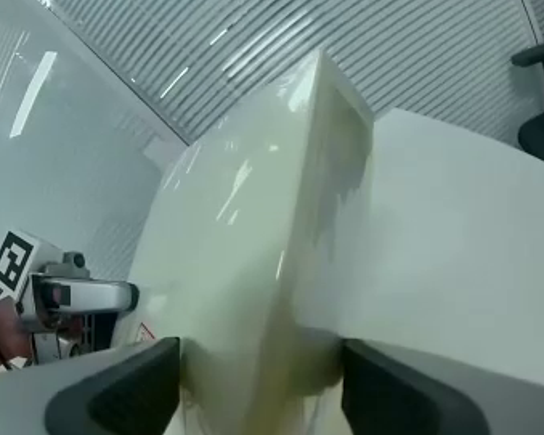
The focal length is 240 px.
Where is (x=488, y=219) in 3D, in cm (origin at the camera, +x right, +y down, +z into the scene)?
(22.3, 0.2, 20.3)

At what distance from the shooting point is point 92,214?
2.221 feet

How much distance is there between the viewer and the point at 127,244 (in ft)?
2.447

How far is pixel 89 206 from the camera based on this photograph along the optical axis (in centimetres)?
66.1

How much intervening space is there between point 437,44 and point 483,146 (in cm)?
44.7

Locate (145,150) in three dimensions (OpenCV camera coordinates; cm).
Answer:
(-33.8, -18.0, 59.1)

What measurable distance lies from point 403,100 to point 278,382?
70.3 centimetres

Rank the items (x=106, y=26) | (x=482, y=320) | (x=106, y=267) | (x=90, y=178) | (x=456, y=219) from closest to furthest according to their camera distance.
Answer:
(x=482, y=320)
(x=456, y=219)
(x=106, y=26)
(x=90, y=178)
(x=106, y=267)

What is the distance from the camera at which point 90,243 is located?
734 mm

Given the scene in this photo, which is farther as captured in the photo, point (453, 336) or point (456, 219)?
point (456, 219)

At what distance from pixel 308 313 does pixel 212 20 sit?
0.631m

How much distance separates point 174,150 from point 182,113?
0.097 metres

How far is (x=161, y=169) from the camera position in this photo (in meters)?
0.623

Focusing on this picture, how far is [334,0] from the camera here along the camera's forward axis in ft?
1.457

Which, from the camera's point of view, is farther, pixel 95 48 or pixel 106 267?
pixel 106 267

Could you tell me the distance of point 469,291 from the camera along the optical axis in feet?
0.577

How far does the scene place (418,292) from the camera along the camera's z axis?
21.3 cm
